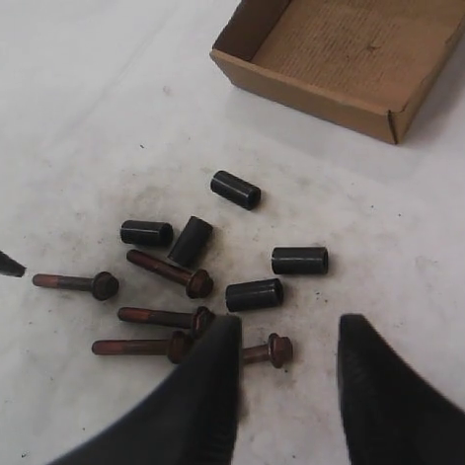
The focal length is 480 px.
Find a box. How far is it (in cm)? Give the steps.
Position in the image: (354, 63)
Edge pixels: (223, 71), (439, 71)
Span in pixels = 439 − 223 = 216 px
Real span ≈ 15.9 cm
Distance = focal length × real span / span in pixels = 480 × 15.9 / 216 = 35.3 cm
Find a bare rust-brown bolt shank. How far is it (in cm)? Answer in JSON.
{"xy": [196, 321], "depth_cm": 30.4}
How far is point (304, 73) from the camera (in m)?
0.373
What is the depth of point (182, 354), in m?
0.302
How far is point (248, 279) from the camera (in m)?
0.321
